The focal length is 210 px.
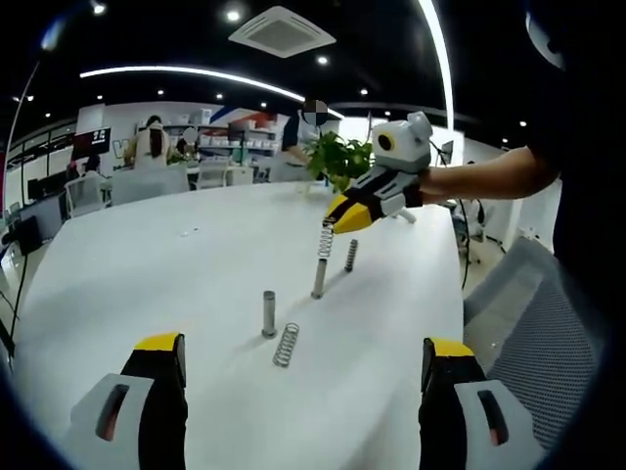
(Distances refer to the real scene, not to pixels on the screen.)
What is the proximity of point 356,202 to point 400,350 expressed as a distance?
7.53 inches

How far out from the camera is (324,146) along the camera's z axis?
0.84 m

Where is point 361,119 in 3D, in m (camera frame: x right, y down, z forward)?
(1.427, -3.407, 4.904)

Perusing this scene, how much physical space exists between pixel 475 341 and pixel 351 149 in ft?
2.70

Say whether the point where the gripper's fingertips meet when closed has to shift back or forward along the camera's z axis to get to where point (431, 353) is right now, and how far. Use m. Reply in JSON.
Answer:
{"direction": "back", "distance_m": 0.035}

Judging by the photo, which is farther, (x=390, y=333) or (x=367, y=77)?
(x=367, y=77)

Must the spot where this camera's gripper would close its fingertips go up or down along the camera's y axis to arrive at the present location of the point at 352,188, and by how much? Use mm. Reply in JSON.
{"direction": "up", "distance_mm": 133}

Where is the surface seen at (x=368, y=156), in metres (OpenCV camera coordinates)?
(0.252, -0.375, 0.818)

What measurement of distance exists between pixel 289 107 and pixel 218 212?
578.0 cm

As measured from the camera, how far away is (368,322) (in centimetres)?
24.2

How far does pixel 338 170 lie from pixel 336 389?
0.82 meters

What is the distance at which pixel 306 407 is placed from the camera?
0.437 feet

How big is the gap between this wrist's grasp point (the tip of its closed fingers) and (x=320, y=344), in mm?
104

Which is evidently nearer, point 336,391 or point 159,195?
point 336,391

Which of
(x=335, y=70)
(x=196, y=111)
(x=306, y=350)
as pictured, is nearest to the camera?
(x=306, y=350)

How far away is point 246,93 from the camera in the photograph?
161.67 inches

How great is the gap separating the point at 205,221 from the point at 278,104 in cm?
570.4

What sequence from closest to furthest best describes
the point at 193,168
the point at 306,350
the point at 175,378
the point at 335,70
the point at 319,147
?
1. the point at 175,378
2. the point at 306,350
3. the point at 319,147
4. the point at 193,168
5. the point at 335,70

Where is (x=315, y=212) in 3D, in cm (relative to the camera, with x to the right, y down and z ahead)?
(1.9, -10.4, 71.9)

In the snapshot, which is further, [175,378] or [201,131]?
[201,131]

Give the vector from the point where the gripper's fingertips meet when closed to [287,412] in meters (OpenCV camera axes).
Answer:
(-0.022, 0.081, 0.011)

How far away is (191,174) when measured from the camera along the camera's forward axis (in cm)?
251.1

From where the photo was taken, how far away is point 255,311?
9.52 inches

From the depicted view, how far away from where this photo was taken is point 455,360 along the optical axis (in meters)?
0.07

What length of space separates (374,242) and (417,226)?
34.0cm

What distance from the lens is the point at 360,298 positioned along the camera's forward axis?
0.29 meters

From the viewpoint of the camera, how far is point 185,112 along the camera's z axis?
3.44 metres
